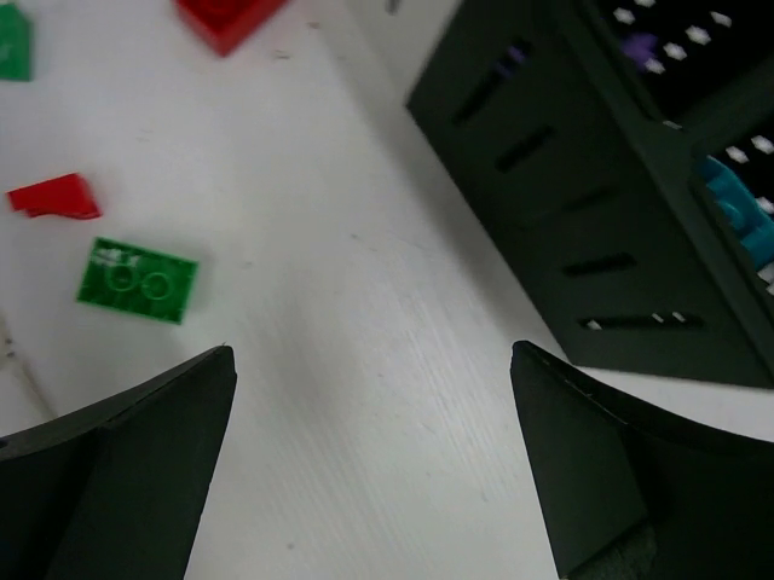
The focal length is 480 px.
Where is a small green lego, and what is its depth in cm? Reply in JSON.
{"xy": [127, 278], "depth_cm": 22.2}
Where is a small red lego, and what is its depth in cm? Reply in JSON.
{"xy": [63, 196], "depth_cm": 22.4}
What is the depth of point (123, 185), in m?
0.243
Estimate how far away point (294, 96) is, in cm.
26.6
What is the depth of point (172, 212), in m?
0.247
